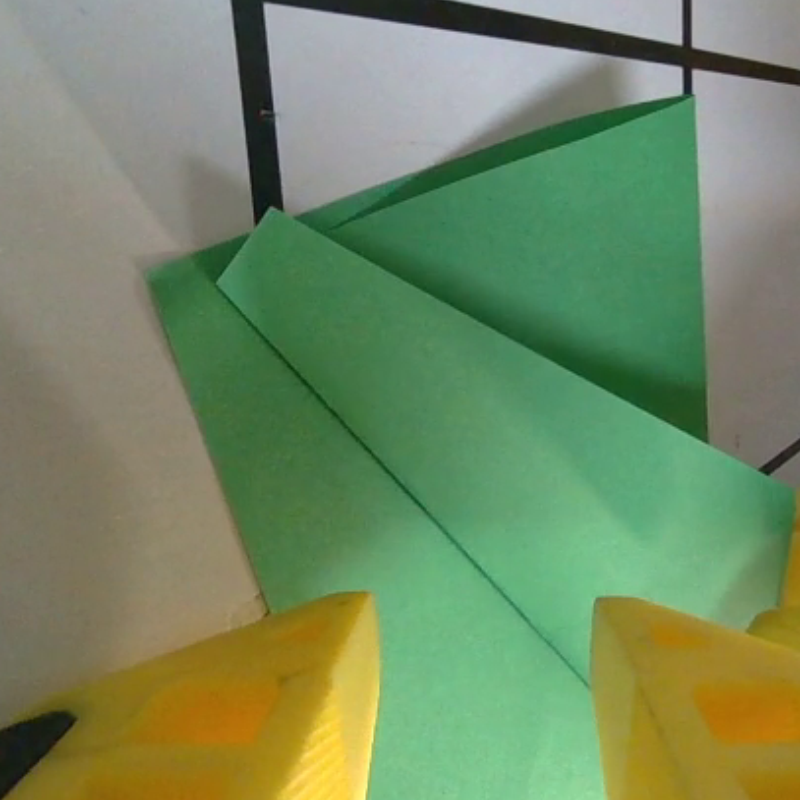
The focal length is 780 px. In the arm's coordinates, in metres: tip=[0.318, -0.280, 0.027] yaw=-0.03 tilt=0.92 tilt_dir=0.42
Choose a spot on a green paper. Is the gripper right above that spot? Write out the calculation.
Green paper: pixel (484, 720)
Going straight down, the gripper lands at: (388, 596)
Error right in the image ≈ 0.020 m
Error up in the image ≈ -0.027 m
Image right, in the arm's axes = (cos(yaw), sin(yaw)) = (cos(-0.03), sin(-0.03)) = (1.000, -0.030)
Image up, in the arm's axes = (-sin(yaw), cos(yaw)) = (0.030, 1.000)
Move = error right × image right + error up × image up = 0.020 × (1.000, -0.030) + (-0.027) × (0.030, 1.000) = (0.019, -0.028) m
Goal = tip + move = (0.318, -0.280) + (0.019, -0.028) = (0.337, -0.308) m
Distance to move = √(0.019² + (-0.028)²) = 0.034 m
Lined up (within 0.02 m)? 0.034 ≥ 0.02, so no
